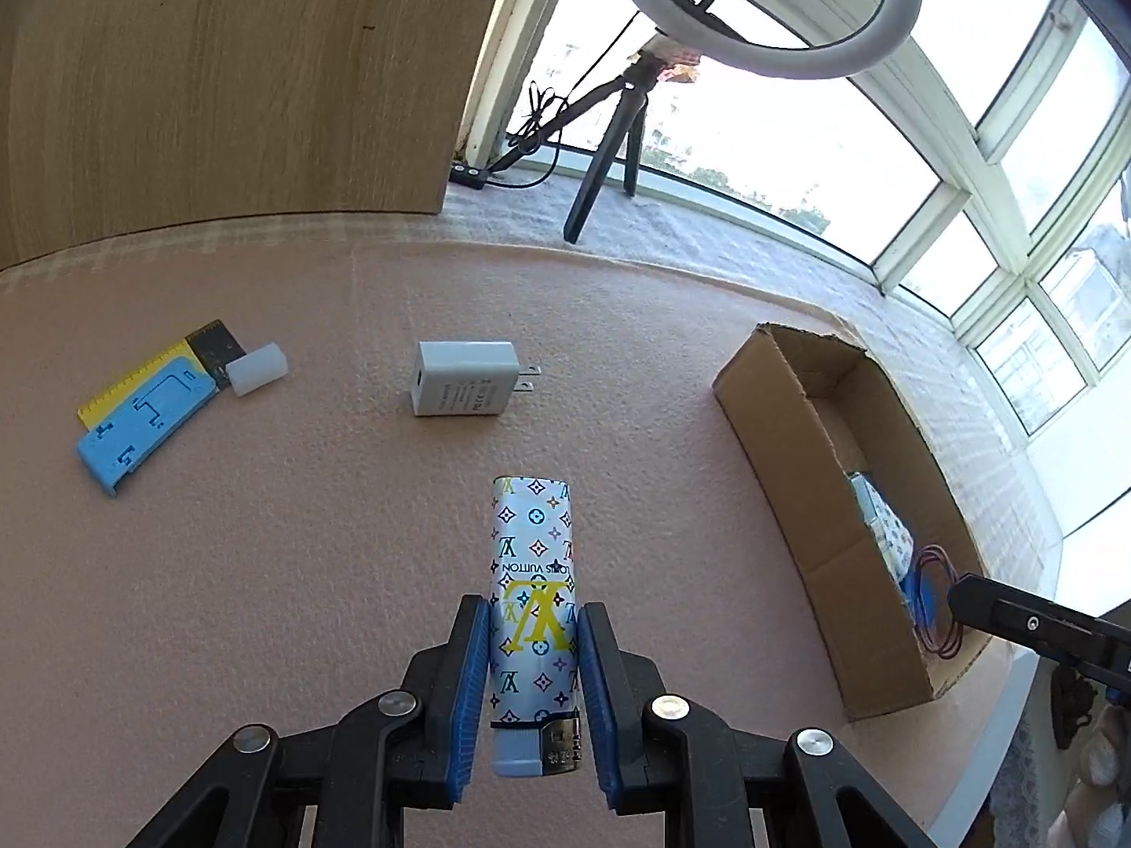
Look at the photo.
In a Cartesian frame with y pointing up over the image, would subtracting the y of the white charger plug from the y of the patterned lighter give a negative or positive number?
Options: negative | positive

negative

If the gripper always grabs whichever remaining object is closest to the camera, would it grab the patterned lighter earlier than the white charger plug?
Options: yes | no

yes

